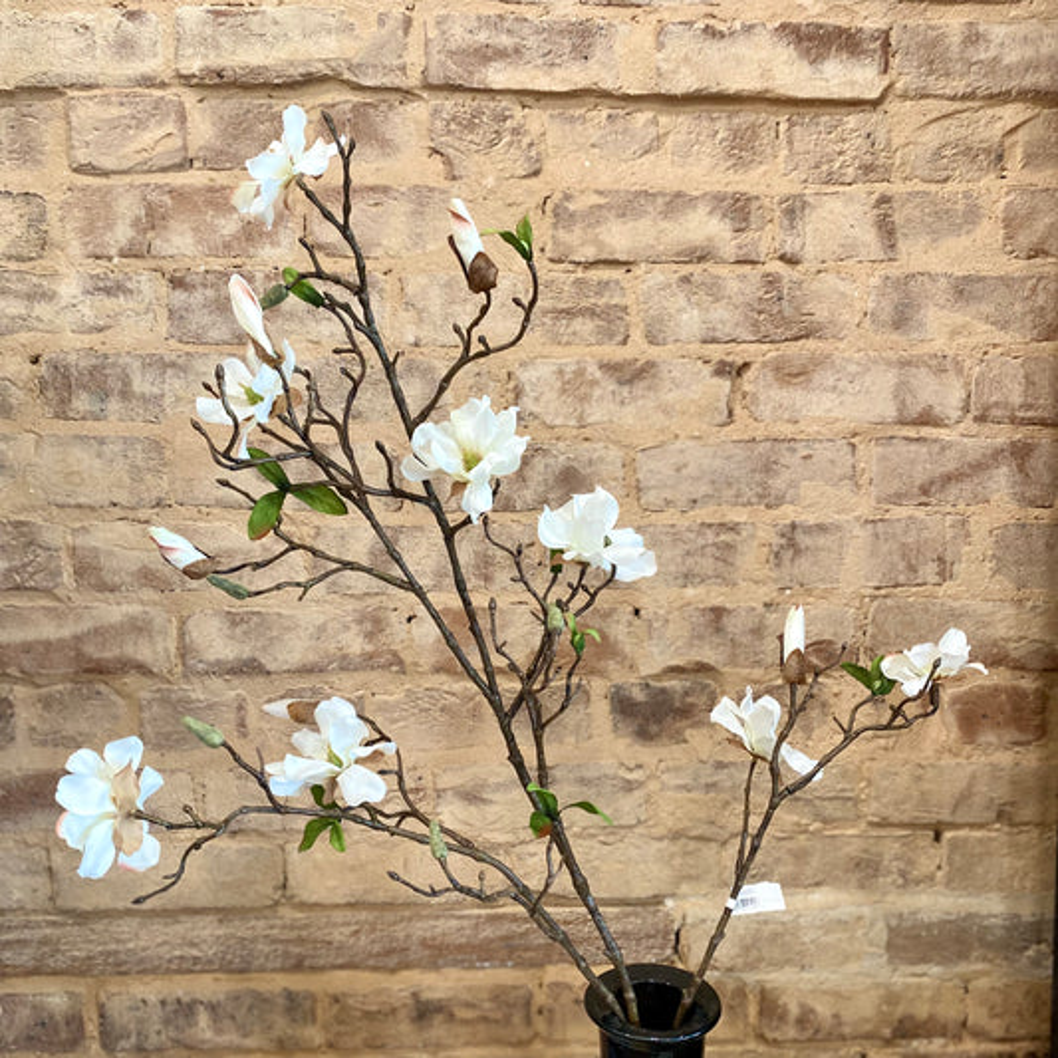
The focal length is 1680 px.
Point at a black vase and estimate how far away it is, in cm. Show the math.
Pixel: (654, 1015)
Endpoints: (588, 1015), (719, 1013)
Span in the image = √((719 - 588)² + (1015 - 1013)²) = 131 px
True span ≈ 11.2 cm
Distance from the camera = focal length × true span / span in the image = 1680 × 11.2 / 131 = 143.6 cm
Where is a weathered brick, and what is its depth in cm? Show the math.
Pixel: (300, 46)
Endpoints: (177, 44), (405, 48)
Span in the image = √((405 - 177)² + (48 - 44)²) = 228 px
True span ≈ 22.0 cm
Distance from the camera = focal length × true span / span in the image = 1680 × 22.0 / 228 = 162.1 cm
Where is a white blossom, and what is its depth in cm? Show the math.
Pixel: (108, 808)
Endpoints: (108, 743), (108, 870)
Span in the image = 870 - 743 = 127 px
True span ≈ 10.1 cm
Distance from the camera = focal length × true span / span in the image = 1680 × 10.1 / 127 = 133.6 cm
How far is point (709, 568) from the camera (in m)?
1.702
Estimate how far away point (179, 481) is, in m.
1.673
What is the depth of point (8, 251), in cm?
164.6
